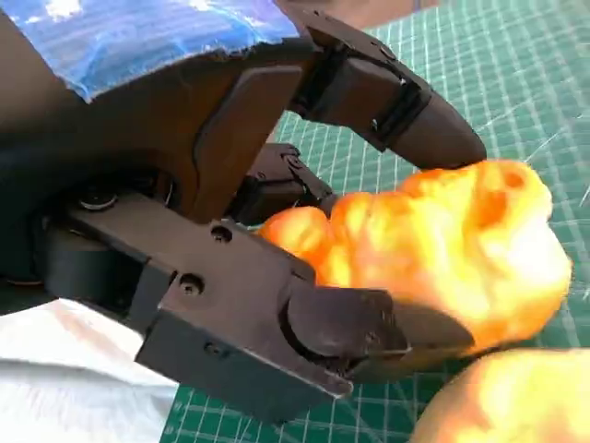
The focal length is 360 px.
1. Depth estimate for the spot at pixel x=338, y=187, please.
21.0 cm
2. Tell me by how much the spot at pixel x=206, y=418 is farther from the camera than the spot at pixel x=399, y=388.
2.4 cm
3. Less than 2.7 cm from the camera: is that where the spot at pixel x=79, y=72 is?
no
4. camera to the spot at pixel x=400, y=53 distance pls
27.0 cm
